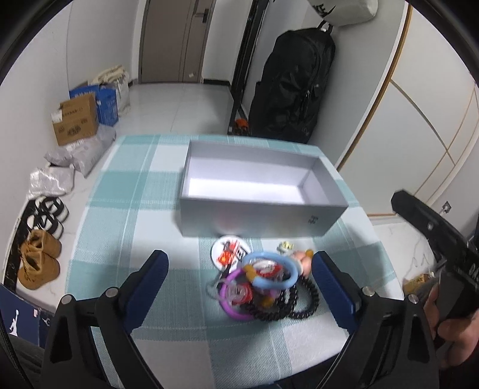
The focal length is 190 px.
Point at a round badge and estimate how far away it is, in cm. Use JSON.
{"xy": [230, 249], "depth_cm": 18.8}
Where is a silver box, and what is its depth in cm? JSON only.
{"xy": [242, 191], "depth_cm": 25.5}
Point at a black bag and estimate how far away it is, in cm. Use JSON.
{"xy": [285, 106], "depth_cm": 46.4}
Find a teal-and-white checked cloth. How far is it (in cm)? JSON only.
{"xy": [188, 342], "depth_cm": 12.2}
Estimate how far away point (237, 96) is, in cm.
99.5
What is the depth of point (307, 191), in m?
0.273
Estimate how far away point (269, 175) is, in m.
0.264
